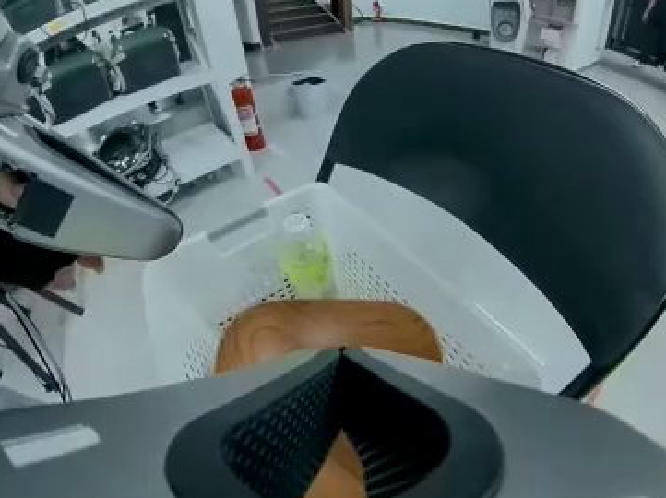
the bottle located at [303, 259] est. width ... 6 cm
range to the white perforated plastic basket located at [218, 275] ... 35 cm
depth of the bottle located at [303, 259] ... 31 cm
